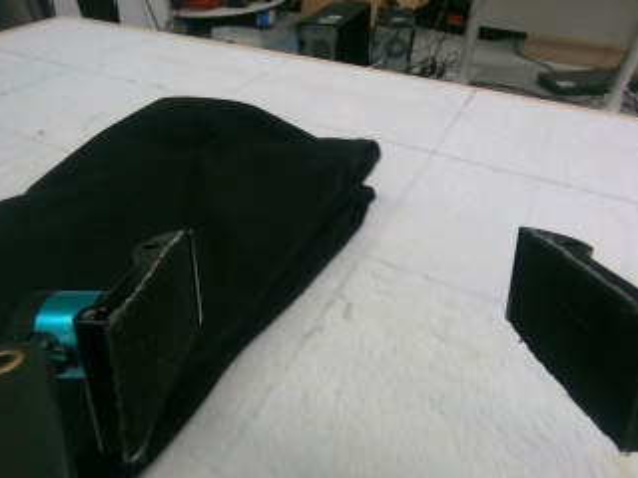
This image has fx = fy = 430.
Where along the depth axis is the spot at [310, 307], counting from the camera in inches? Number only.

8.2

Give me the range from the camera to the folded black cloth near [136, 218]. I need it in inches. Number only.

9.6

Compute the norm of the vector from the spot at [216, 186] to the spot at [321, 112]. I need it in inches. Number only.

5.9

